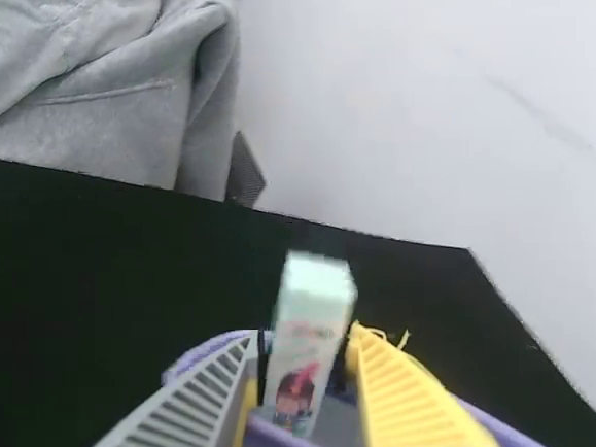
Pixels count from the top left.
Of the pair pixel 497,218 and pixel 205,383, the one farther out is pixel 497,218.
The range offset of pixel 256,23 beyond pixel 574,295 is forty-eight centimetres.
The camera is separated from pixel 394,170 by seventy-nine centimetres.
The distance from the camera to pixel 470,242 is sixty-nine centimetres.
